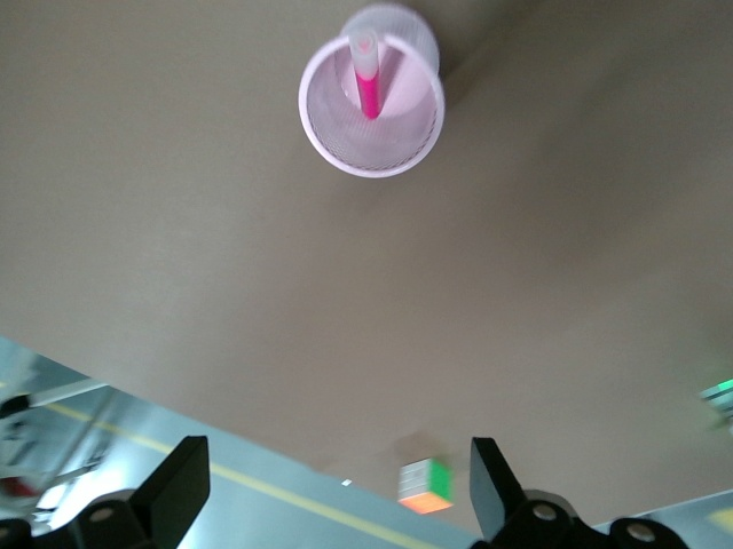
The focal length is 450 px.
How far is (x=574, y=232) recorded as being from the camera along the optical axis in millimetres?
414

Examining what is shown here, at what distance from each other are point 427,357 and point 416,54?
398mm

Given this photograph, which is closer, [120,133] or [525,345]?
[120,133]

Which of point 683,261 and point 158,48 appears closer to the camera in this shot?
point 158,48

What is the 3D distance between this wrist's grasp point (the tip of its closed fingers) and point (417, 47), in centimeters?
21.0

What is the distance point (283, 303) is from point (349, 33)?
345 millimetres

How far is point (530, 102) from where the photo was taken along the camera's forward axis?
341 mm

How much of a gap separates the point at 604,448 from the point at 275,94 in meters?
0.659

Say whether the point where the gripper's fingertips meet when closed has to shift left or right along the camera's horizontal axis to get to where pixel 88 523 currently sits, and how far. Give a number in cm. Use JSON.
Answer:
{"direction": "left", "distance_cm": 5.3}

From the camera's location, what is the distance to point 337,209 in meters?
0.430

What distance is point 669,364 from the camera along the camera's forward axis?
51.8cm

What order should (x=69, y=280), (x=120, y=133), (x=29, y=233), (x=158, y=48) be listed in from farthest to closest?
1. (x=69, y=280)
2. (x=29, y=233)
3. (x=120, y=133)
4. (x=158, y=48)

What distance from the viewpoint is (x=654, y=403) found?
0.569 m

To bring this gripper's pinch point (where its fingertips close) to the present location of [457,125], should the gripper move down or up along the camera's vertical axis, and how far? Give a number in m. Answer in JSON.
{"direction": "up", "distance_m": 0.188}

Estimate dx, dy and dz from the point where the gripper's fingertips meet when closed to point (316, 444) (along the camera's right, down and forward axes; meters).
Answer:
(-0.081, 0.221, 0.595)

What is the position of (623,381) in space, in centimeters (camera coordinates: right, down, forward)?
(31.6, 12.7, 54.9)

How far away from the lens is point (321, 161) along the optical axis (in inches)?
15.68

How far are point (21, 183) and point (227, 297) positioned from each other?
23.9 cm

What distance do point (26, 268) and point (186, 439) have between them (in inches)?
21.54

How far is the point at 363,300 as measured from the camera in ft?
1.669

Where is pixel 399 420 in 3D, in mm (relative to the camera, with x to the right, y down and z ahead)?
(44, 215, 675)

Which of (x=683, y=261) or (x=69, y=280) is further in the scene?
(x=69, y=280)

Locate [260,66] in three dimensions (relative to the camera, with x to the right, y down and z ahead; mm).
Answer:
(-86, -168, 348)

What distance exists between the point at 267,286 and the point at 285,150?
6.97 inches

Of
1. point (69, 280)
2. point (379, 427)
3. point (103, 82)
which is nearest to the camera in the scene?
point (103, 82)

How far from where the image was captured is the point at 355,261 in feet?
1.546

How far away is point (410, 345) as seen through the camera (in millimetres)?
552
